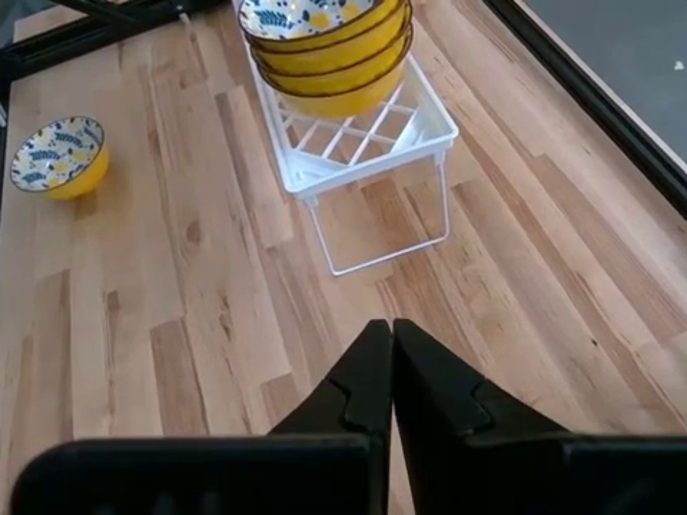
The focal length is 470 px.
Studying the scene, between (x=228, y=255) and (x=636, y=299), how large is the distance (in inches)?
16.04

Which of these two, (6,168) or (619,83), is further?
(619,83)

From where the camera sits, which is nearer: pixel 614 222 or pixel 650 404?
pixel 650 404

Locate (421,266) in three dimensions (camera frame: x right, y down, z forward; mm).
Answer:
(79, 9, 468)

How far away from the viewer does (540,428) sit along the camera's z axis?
0.059m

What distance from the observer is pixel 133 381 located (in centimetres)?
46.3

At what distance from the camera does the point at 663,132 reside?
4.766 feet

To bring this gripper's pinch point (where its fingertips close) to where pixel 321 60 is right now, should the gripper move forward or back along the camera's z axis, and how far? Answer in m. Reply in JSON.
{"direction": "forward", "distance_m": 0.188}

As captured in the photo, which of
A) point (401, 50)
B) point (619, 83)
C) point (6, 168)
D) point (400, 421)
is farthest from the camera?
point (619, 83)

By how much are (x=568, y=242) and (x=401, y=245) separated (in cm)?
16.4

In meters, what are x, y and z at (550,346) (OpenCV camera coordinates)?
(0.183, 0.079, 0.407)

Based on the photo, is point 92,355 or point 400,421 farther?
point 92,355

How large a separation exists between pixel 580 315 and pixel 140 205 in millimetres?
507

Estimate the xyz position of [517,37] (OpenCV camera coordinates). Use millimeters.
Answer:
(230, -290, 606)

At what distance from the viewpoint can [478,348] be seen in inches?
16.44

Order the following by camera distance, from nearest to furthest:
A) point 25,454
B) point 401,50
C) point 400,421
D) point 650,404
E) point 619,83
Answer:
point 400,421
point 401,50
point 650,404
point 25,454
point 619,83

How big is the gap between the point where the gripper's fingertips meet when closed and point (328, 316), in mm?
354

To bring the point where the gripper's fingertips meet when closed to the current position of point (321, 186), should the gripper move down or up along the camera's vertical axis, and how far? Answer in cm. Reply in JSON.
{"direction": "up", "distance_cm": 7.1}

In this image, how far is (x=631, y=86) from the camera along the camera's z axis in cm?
156.9

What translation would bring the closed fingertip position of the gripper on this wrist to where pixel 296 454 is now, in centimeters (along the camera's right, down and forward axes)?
(-1.6, -0.4, -7.4)

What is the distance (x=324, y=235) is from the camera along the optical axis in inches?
19.96

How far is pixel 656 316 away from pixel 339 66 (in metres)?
0.344

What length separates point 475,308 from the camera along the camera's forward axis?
43.6 centimetres

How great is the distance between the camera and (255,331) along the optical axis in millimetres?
466

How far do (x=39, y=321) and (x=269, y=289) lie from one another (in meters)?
0.267

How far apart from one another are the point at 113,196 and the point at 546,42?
58.1cm

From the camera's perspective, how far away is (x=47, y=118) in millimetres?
701
